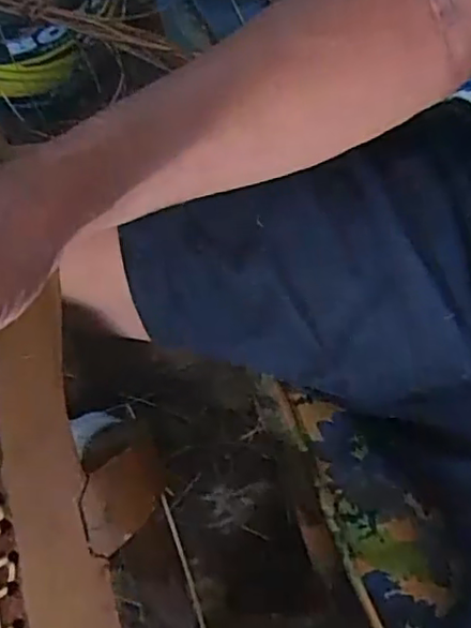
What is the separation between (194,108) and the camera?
290 mm

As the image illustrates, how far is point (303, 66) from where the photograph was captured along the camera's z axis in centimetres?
30.1

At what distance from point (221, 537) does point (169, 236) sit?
0.54m

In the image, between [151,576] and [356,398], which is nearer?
[356,398]

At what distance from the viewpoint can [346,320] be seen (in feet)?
1.34

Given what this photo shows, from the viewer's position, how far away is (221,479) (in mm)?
833

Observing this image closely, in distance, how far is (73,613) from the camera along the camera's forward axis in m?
0.33

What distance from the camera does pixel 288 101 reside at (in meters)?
0.30

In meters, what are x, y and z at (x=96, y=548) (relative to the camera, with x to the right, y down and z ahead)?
(-0.071, 0.117, 0.342)

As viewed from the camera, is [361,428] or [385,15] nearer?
[385,15]

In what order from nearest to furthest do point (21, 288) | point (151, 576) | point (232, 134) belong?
point (21, 288) < point (232, 134) < point (151, 576)

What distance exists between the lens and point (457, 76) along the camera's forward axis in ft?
1.13

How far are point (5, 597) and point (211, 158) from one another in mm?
220

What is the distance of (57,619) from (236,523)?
0.53m

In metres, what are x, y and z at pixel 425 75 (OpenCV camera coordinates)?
(0.092, -0.117, 0.334)

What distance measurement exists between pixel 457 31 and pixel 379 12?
0.124 ft

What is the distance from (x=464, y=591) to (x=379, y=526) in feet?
0.21

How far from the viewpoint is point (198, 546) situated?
0.82 metres

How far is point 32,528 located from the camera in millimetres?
318

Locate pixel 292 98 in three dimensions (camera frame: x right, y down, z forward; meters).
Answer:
(0.026, -0.099, 0.305)

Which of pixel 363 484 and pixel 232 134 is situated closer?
pixel 232 134

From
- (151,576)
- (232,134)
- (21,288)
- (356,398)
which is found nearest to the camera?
(21,288)

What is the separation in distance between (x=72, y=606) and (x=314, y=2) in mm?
310
